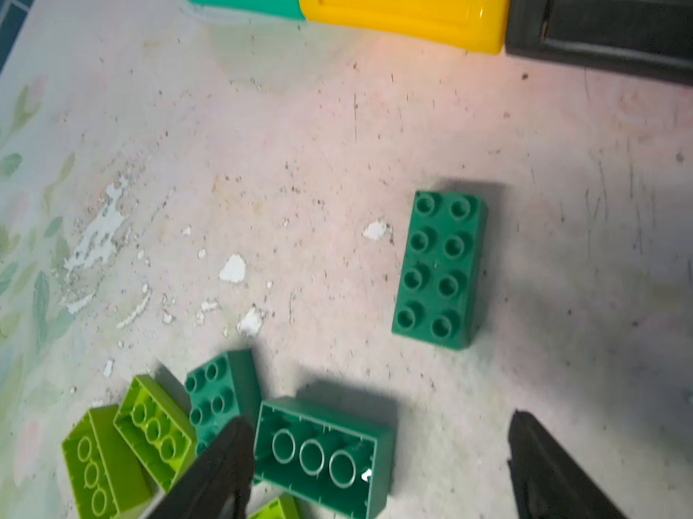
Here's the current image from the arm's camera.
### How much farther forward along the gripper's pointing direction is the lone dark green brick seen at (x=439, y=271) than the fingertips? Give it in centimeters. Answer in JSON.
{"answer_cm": 8.1}

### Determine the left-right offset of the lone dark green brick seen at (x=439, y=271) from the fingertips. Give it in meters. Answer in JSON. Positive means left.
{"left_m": -0.031}

